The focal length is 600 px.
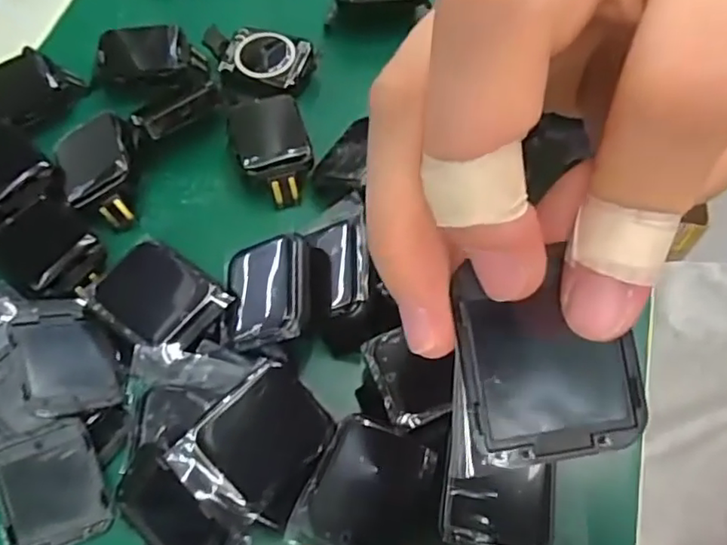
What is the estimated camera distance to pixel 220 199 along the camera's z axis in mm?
263

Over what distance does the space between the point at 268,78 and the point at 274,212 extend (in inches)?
2.65

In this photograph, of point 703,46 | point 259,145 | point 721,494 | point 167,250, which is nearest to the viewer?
point 703,46

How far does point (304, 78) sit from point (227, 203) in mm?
72

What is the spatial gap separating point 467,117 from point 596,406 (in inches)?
2.68

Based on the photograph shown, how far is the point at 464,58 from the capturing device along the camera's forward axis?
0.088m

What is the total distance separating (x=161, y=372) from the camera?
0.207 metres

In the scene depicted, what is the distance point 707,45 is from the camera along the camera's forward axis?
0.086m

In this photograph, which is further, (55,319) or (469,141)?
(55,319)

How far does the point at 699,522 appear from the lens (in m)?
0.337

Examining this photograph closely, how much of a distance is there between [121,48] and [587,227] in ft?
0.843

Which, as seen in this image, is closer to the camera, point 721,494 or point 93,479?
point 93,479

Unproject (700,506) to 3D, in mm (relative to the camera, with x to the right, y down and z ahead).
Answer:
(194, 136, 340)

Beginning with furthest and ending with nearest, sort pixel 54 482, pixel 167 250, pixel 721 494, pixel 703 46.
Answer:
pixel 721 494 > pixel 167 250 > pixel 54 482 > pixel 703 46

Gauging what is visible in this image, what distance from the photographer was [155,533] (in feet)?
0.636

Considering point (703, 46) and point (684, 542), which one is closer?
point (703, 46)

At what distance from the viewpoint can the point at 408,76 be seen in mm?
104

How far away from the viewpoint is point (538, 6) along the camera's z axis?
85 millimetres

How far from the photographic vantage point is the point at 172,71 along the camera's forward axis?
10.86 inches

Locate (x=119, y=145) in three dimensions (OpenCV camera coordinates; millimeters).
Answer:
(-98, -51, 248)

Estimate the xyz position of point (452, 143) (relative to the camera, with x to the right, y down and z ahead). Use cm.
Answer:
(1.3, -1.9, 9.1)

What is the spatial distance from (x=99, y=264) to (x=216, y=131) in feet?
0.254

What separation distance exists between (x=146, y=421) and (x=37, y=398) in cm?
3.5
